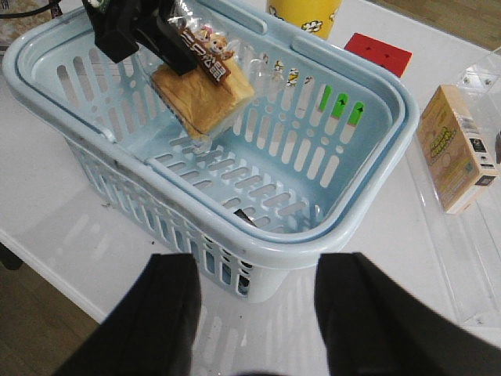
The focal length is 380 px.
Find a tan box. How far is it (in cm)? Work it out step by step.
Position in the image: (462, 166)
Endpoints: (427, 160), (480, 135)
Apparent span = sqrt((480 - 427)^2 + (160 - 135)^2) = 59 px
Physical span ≈ 7.8 cm
Depth = focal length * physical span / apparent span = 380 * 7.8 / 59 = 50.2 cm
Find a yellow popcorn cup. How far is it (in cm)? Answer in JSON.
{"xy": [314, 16], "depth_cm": 51.8}
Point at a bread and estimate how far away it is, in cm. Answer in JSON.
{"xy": [200, 102], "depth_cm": 35.3}
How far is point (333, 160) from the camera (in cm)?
44.6
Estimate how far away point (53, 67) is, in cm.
35.1
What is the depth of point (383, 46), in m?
0.557
